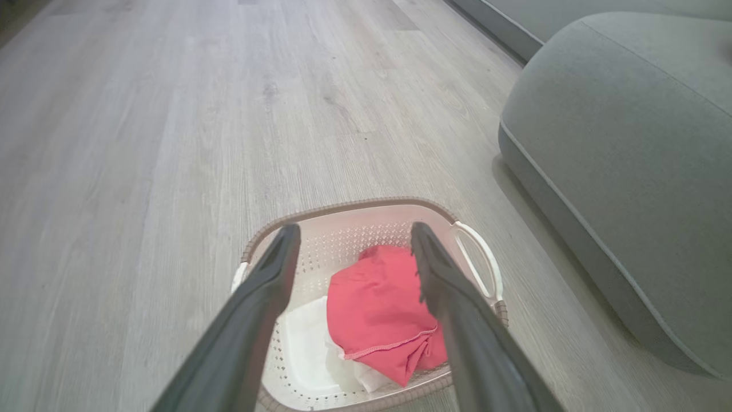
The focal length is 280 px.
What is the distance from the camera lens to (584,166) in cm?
45.9

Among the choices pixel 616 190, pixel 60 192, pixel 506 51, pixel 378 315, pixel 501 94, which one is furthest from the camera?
pixel 506 51

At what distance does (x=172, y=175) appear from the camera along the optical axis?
61.3 centimetres

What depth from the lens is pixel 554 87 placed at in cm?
49.3

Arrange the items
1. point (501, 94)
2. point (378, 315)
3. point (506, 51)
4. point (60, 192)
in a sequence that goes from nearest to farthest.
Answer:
point (378, 315)
point (60, 192)
point (501, 94)
point (506, 51)

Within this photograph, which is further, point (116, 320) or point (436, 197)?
point (436, 197)

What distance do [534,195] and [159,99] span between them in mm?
995

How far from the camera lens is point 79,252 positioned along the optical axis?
0.491m

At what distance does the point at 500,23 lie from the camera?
113.0 centimetres

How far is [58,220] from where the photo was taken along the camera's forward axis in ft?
1.716

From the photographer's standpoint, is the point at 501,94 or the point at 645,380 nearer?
the point at 645,380

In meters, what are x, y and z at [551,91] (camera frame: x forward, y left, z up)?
(0.500, -0.343, 0.195)

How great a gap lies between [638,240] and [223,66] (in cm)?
111.3

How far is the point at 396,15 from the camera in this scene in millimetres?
1304

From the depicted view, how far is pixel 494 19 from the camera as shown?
1.158 meters

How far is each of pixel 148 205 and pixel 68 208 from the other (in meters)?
0.161

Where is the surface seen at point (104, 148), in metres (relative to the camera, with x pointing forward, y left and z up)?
(0.643, 0.616, 0.118)

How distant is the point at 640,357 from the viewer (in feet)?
1.507

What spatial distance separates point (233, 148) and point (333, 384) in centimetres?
55.4

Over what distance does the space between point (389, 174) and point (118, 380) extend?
0.600 metres

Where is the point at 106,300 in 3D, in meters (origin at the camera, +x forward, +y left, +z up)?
(0.448, 0.427, -0.171)

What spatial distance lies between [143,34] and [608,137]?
1414 millimetres

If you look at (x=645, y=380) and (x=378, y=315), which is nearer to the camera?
(x=378, y=315)
